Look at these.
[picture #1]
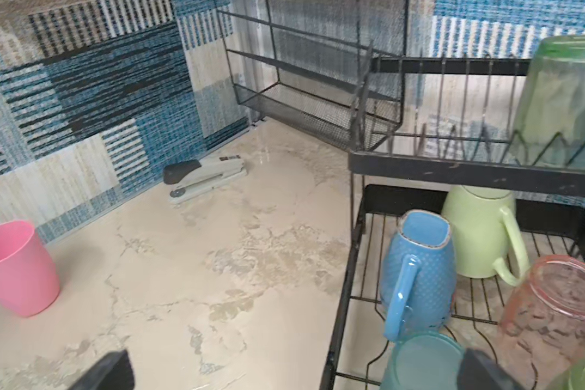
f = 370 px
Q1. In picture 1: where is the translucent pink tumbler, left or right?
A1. right

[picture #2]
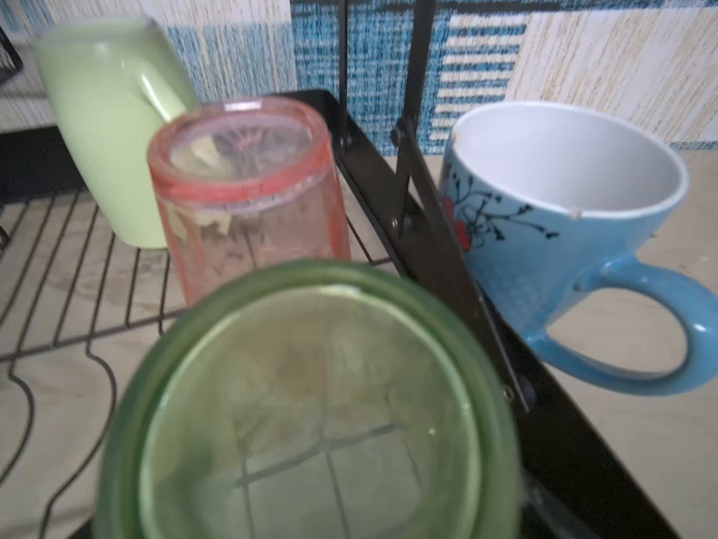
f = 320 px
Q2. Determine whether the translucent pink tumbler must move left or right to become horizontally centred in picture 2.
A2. right

